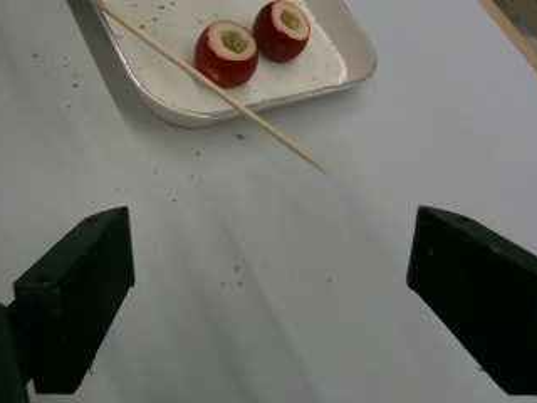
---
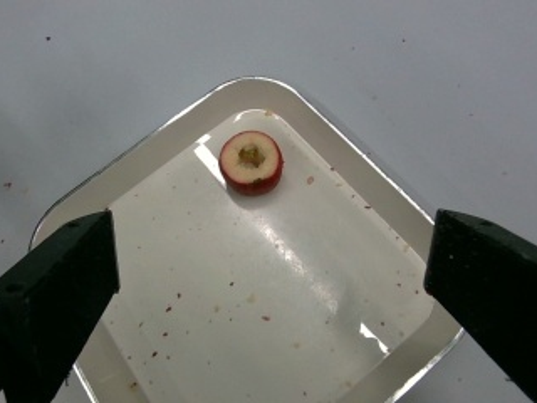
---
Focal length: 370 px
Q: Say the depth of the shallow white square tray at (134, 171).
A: about 7.1 in
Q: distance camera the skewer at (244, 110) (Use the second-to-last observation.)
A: about 6.4 in
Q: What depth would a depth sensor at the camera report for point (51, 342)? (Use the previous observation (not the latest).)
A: about 2.3 in
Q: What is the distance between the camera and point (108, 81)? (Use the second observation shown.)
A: about 8.2 in
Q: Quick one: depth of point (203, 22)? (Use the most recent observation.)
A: about 8.7 in
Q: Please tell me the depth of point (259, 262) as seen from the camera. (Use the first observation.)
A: about 6.1 in
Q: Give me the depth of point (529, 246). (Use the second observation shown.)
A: about 3.0 in
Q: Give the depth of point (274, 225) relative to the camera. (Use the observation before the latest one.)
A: about 6.5 in
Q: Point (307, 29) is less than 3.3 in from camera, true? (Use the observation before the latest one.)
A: nope
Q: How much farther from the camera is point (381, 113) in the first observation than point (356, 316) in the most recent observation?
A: 2.9 in
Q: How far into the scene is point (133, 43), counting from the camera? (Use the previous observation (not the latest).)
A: about 6.8 in
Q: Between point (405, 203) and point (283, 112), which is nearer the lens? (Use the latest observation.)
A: point (405, 203)
